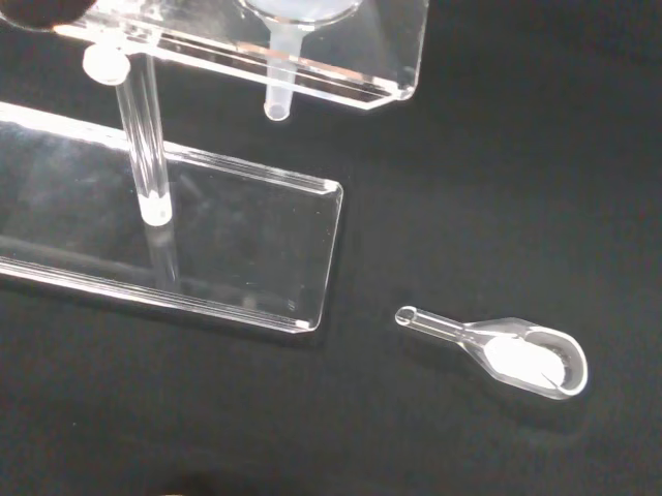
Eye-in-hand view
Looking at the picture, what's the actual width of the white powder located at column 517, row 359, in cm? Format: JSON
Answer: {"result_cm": 2.0}
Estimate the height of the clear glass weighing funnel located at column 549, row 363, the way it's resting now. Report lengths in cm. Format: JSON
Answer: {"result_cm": 2.2}
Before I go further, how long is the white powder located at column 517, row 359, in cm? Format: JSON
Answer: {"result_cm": 4.5}
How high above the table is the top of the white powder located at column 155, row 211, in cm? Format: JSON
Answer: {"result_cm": 3.2}
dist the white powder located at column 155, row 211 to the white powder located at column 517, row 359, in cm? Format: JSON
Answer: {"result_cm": 21.2}
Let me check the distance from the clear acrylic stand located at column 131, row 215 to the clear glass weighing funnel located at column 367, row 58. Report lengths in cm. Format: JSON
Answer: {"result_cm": 20.8}
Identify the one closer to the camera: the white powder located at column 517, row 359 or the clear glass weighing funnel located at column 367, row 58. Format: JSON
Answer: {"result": "clear glass weighing funnel"}
